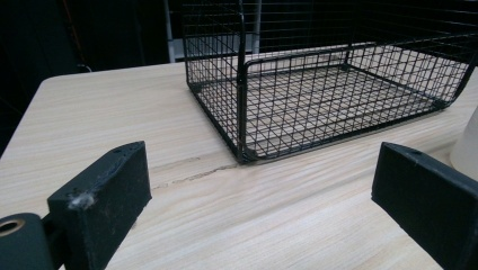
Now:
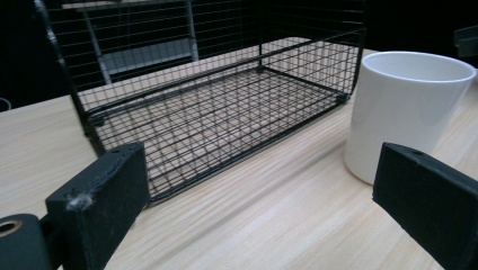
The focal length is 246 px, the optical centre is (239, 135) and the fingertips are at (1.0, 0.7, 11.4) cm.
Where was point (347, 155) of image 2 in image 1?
[454, 157]
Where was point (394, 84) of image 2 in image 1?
out of view
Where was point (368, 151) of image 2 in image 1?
out of view
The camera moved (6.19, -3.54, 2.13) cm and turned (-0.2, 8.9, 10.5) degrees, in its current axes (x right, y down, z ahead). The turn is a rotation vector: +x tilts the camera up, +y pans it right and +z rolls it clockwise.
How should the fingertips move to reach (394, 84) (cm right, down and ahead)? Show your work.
Same point in image 1: out of view, so can't triangulate
Estimated depth ≈ 16.5 cm
Right of the camera = (x − centre x) × depth ÷ focal length = (394 − 239) × 16.5 ÷ 246 = 10.4 cm
Down from the camera = (y − centre y) × depth ÷ focal length = (84 − 135) × 16.5 ÷ 246 = -3.4 cm
From the fingertips = (right, down, depth) − fingertips = (10.4, -3.4, 16.5) − (1.0, 0.7, 11.4) = (9.4, -4.1, 5.1) cm
Is that point where the fingertips would close? no
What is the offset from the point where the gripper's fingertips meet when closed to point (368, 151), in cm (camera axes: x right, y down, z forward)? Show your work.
Same point in image 1: out of view, so can't triangulate
Estimated depth ≈ 20.2 cm
Right of the camera = (x − centre x) × depth ÷ focal length = (368 − 239) × 20.2 ÷ 246 = 10.6 cm
Down from the camera = (y − centre y) × depth ÷ focal length = (151 − 135) × 20.2 ÷ 246 = 1.3 cm
From the fingertips = (right, down, depth) − fingertips = (10.6, 1.3, 20.2) − (1.0, 0.7, 11.4) = (9.6, 0.6, 8.8) cm
Is that point where the fingertips would close? no
